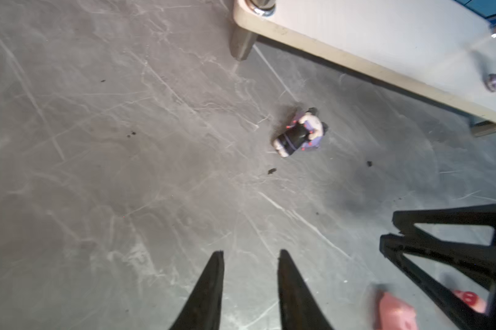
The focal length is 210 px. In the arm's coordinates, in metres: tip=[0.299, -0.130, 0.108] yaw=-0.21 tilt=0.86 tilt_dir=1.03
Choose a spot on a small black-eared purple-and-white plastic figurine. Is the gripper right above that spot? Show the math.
Small black-eared purple-and-white plastic figurine: at (301, 137)
Going straight down, the gripper lands at: (208, 243)
Offset right in the image: about 0.085 m
Offset up in the image: about 0.093 m
Image right, in the arm's axes = (cos(yaw), sin(yaw)) = (cos(-0.21), sin(-0.21)) = (0.978, -0.208)
Image up, in the arm's axes = (-sin(yaw), cos(yaw)) = (0.208, 0.978)
Move = offset right * image right + offset up * image up = 0.085 * (0.978, -0.208) + 0.093 * (0.208, 0.978) = (0.102, 0.073) m
New position = tip + move = (0.299, -0.130) + (0.102, 0.073) = (0.401, -0.057) m
Length of the move = sqrt(0.102^2 + 0.073^2) = 0.125 m
Lined up (within 0.02 m)? 0.125 >= 0.02, so no
